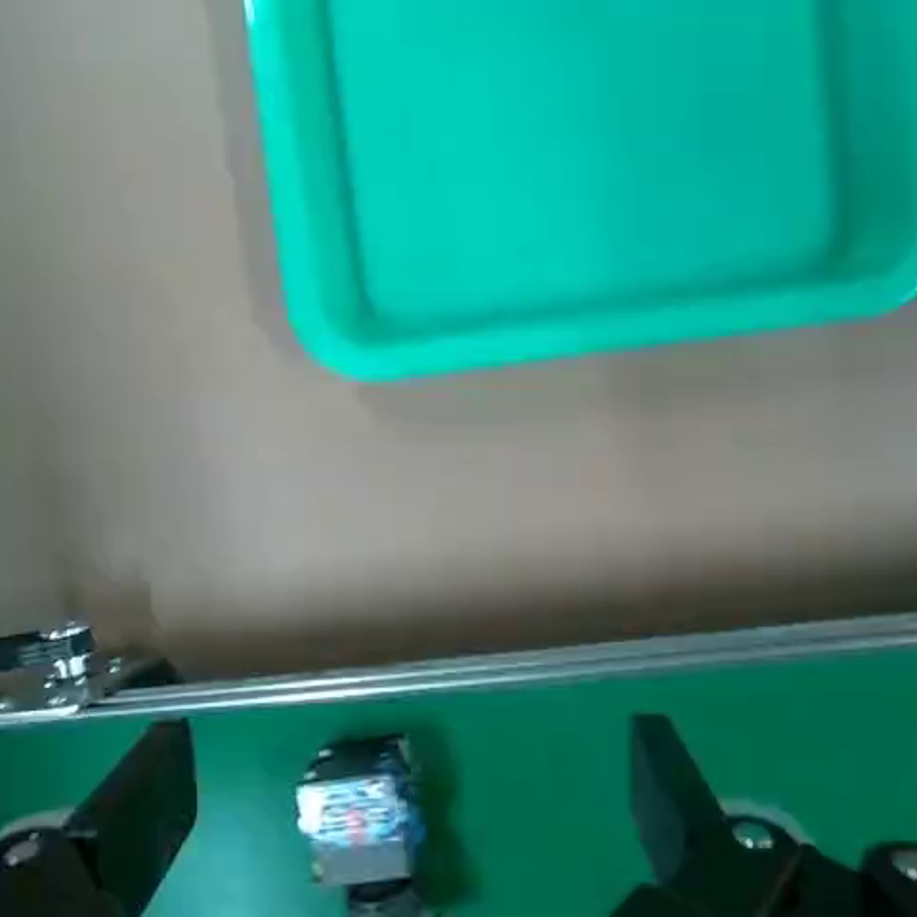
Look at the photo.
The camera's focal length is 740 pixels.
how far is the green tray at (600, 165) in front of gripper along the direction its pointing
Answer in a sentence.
Along the tool axis, the green tray at (600, 165) sits beyond the tool tip by 181 mm.

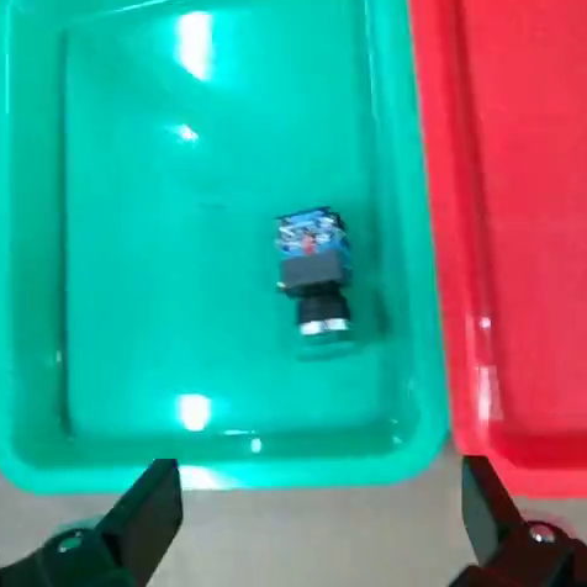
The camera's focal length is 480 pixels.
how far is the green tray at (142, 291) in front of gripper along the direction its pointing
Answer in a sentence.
Along the tool axis, the green tray at (142, 291) sits beyond the tool tip by 148 mm.

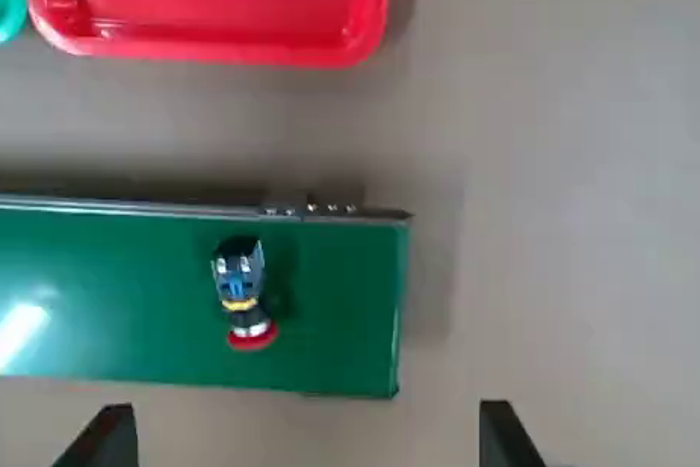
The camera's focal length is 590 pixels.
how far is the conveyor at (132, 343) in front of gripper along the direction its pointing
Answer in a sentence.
Along the tool axis, the conveyor at (132, 343) sits beyond the tool tip by 313 mm.

